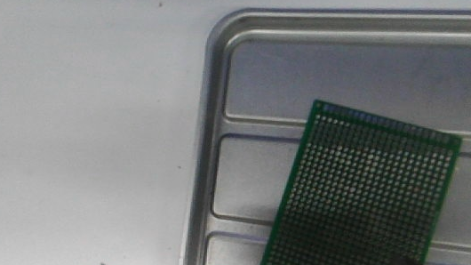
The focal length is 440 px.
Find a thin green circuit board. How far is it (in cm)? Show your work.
Location: (371, 176)
Opposite edges: (286, 186), (432, 234)
Apparent span = √((432 - 286)² + (234 - 186)²) = 154 px
True span ≈ 6.0 cm
Depth = focal length × true span / apparent span = 440 × 6.0 / 154 = 17.1 cm
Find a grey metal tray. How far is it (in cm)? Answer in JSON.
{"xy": [448, 72], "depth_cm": 18.0}
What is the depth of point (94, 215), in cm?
21.0
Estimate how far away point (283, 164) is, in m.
0.191
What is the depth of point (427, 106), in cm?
18.1
